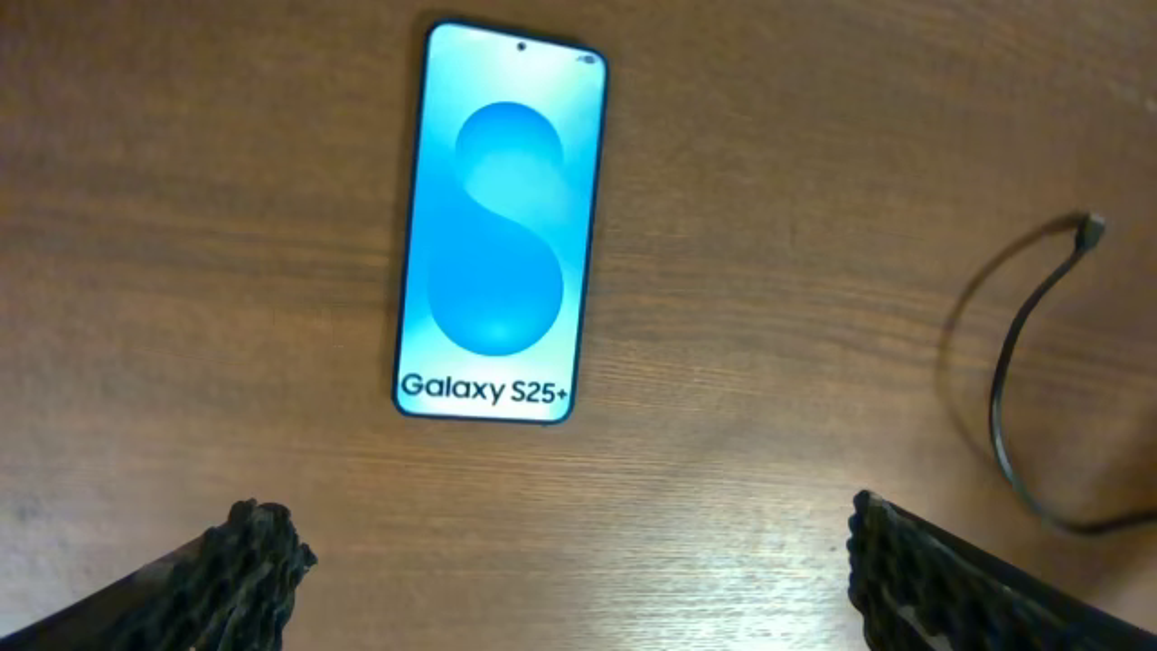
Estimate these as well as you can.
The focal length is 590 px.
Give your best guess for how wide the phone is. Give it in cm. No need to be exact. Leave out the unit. 8
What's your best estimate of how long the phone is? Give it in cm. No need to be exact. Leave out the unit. 16
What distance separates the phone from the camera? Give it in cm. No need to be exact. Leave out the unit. 24
